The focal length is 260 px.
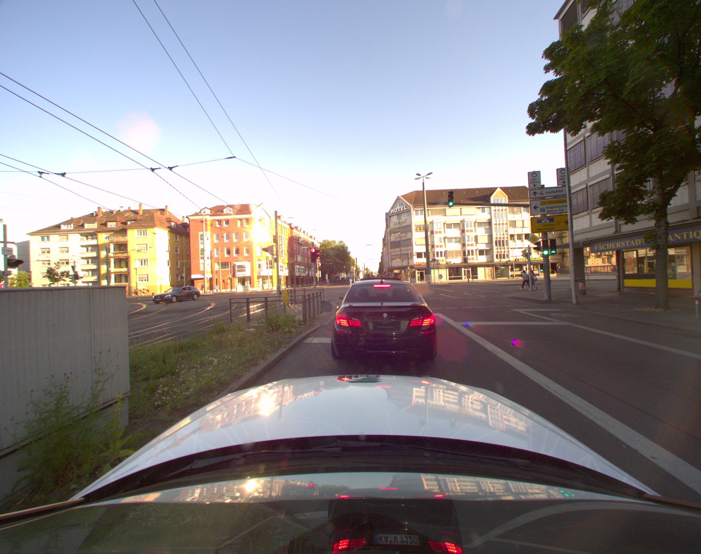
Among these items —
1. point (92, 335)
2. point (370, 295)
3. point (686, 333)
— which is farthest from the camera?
point (686, 333)

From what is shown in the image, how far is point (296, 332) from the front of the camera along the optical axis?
696 centimetres

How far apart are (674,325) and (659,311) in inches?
91.6

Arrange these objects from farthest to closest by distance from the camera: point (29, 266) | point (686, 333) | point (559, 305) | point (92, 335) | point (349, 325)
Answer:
point (29, 266)
point (559, 305)
point (686, 333)
point (349, 325)
point (92, 335)

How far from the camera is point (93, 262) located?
200 feet

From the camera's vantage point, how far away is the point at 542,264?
5655 cm

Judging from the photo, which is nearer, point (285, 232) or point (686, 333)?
point (686, 333)

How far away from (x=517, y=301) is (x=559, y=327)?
7.56 meters

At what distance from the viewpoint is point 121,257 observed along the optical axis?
57082 mm

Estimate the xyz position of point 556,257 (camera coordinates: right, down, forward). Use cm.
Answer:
(4460, -392, 5814)

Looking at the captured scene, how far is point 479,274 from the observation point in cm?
5683

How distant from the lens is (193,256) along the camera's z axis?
57.6 metres

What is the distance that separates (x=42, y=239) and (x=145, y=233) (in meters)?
28.9

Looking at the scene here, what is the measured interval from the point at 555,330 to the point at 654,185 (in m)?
6.90

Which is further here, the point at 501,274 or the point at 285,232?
the point at 285,232

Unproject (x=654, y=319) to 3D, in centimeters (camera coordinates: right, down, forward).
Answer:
(873, 126, 767)

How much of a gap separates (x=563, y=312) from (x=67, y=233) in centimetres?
8908

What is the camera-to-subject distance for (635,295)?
12.5 meters

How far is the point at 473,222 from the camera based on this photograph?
56.6 meters

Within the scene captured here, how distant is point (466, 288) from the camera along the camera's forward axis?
81.4ft

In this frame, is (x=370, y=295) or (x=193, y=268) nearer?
(x=370, y=295)

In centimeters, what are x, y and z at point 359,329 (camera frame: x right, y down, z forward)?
(6, 81, 403)

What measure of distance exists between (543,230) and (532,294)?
4.41m
